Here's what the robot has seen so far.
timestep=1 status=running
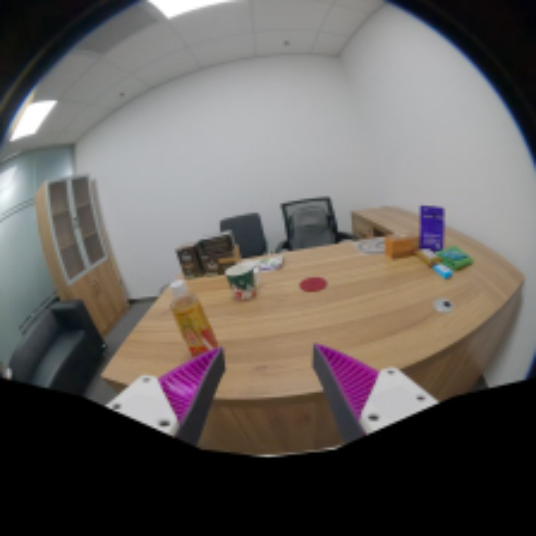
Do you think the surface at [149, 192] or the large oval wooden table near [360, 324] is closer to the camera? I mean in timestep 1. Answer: the large oval wooden table near [360, 324]
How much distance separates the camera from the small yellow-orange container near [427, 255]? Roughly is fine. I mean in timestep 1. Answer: 24 inches
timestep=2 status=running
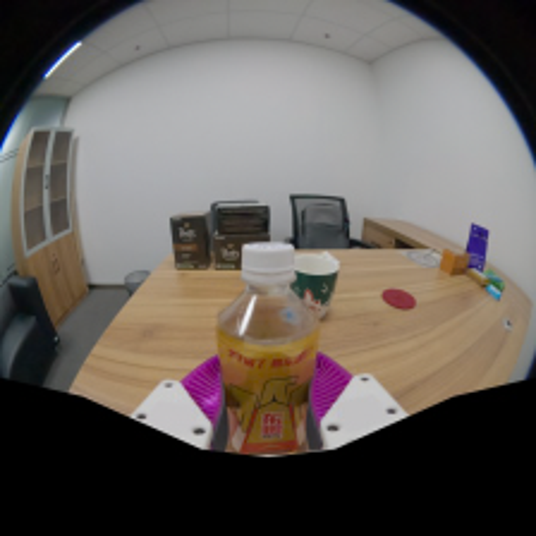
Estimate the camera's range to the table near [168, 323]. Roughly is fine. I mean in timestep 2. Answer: 13 inches
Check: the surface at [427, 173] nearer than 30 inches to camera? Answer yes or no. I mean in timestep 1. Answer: no
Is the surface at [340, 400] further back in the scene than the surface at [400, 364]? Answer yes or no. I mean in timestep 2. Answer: no
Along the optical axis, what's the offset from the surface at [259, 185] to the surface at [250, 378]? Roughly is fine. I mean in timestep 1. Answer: -58 inches
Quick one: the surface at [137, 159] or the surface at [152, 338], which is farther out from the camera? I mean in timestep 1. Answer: the surface at [137, 159]
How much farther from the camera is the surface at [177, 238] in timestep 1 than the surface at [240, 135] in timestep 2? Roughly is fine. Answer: 24 inches
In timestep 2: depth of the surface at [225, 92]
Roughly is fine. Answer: 48 inches
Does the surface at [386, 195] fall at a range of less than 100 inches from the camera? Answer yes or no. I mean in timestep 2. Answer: yes
